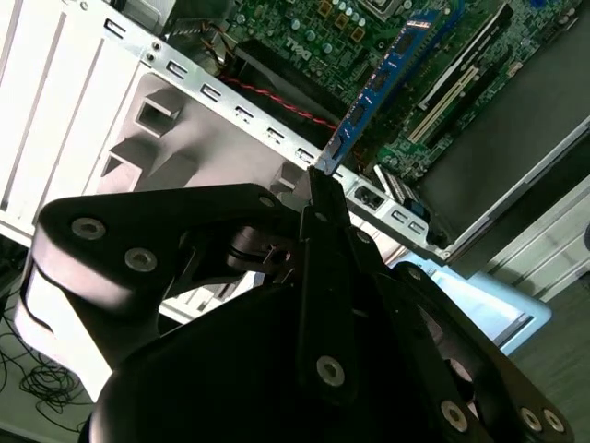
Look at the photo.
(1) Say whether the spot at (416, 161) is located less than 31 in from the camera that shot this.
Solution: yep
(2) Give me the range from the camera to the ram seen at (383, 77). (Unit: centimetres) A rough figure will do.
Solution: 16 cm
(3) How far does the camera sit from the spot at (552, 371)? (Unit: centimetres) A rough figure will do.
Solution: 176 cm
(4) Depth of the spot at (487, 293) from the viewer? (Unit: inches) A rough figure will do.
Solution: 18 in
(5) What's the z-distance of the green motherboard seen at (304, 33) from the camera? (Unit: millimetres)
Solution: 331 mm
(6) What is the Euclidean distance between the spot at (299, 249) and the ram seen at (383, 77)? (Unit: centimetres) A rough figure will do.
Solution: 10 cm
